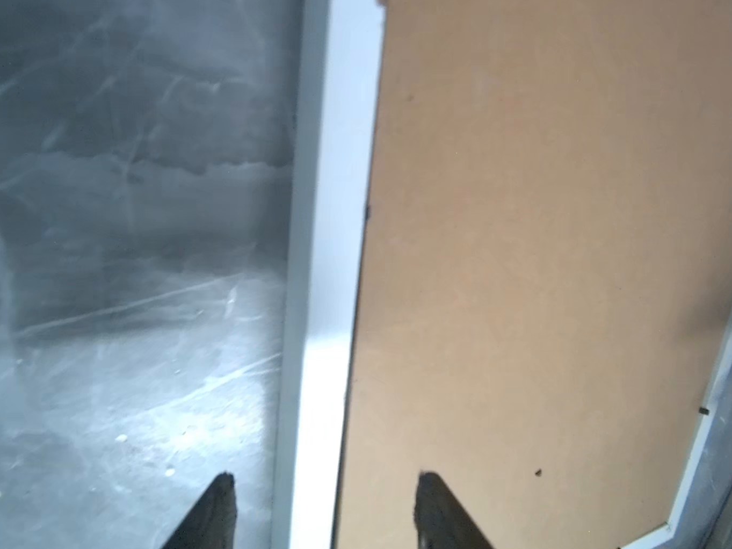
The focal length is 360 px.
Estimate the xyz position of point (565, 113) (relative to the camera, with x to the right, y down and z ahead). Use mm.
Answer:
(79, -60, 156)

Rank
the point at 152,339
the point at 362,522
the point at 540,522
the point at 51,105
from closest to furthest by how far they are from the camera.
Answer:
the point at 51,105
the point at 152,339
the point at 362,522
the point at 540,522

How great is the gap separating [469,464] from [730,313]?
0.765ft

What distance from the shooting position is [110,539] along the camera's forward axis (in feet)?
0.40

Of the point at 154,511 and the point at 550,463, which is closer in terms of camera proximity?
the point at 154,511

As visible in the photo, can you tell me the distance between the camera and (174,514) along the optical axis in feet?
0.44

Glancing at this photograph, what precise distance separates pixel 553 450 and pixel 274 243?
0.604 ft

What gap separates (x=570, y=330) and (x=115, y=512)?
21.2 cm

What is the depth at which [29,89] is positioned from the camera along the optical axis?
9.3cm

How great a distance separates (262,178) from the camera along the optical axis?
0.13 m

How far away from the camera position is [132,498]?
12.5cm

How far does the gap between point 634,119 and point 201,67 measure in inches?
7.31

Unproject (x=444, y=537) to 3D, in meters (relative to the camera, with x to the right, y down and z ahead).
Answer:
(0.016, 0.052, 0.075)

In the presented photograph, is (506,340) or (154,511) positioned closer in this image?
(154,511)

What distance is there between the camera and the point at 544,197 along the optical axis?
0.16m

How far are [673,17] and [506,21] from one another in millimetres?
99

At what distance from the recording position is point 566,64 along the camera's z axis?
0.497ft

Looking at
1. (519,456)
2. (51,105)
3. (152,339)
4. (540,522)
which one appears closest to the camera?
(51,105)

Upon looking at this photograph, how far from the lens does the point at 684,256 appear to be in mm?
225

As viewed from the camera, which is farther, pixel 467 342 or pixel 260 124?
pixel 467 342

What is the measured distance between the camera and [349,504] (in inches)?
5.62

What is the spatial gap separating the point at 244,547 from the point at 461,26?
0.15 metres

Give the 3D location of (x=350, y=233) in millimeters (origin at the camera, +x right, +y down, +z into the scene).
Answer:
(-6, -12, 120)
